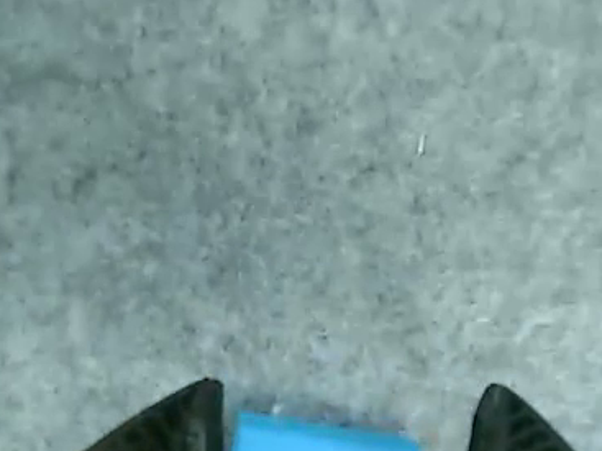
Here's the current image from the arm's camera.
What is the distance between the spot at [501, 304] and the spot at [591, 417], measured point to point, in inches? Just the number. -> 1.1
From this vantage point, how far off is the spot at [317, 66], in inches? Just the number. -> 5.4
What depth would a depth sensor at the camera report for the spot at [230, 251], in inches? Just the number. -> 5.4
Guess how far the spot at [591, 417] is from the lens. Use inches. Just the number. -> 5.6
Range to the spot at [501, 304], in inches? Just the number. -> 5.5
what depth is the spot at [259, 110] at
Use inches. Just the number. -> 5.4
